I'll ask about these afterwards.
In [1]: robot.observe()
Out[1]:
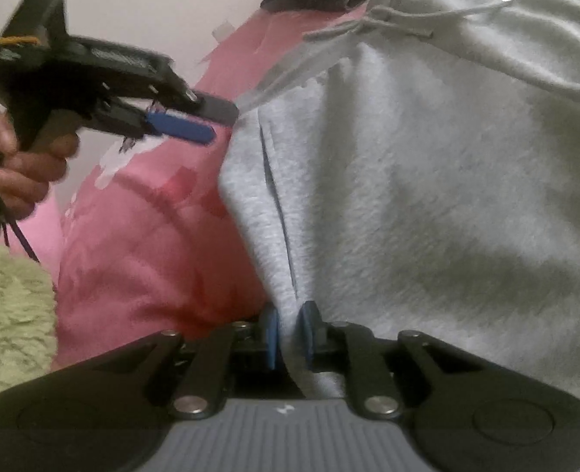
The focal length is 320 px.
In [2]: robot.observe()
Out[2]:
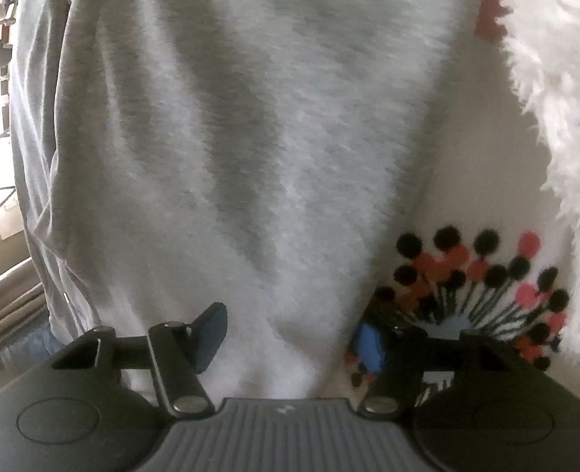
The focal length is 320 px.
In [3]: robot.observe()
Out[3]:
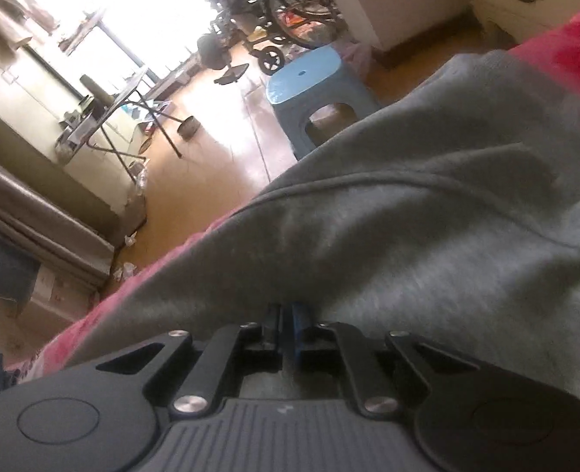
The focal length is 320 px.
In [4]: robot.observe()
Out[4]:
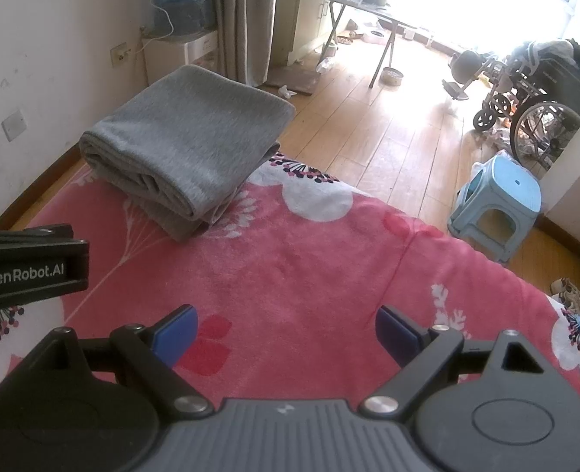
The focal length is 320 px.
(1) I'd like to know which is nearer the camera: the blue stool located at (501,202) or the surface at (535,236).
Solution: the blue stool located at (501,202)
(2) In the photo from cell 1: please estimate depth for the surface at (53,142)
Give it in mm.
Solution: roughly 173 mm
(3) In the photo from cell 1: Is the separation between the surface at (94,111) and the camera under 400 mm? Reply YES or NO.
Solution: YES
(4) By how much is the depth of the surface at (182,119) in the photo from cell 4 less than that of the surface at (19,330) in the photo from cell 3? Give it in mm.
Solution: 600 mm
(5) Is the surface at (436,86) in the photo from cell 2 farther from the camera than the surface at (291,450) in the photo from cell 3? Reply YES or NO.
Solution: YES
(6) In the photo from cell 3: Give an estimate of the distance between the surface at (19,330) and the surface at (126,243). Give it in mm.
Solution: roughly 711 mm
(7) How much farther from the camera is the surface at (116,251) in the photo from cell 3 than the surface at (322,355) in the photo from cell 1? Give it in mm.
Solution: 1365 mm
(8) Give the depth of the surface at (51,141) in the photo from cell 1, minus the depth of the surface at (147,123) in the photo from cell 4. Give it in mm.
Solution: -229 mm
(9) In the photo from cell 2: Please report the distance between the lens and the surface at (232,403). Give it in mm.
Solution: roughly 57 mm
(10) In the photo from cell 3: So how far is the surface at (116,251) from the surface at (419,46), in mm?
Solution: roughly 1648 mm
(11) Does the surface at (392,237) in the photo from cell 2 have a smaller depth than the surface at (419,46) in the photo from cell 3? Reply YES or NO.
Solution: YES
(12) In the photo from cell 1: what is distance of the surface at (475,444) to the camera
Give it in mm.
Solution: roughly 41 mm
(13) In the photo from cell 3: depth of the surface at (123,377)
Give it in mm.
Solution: roughly 59 mm
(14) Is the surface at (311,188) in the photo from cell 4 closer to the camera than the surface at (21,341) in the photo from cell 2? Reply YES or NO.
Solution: YES
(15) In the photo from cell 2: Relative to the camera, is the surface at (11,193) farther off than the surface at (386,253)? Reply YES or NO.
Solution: YES
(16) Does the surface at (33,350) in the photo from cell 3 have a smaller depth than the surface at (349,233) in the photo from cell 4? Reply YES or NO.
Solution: NO
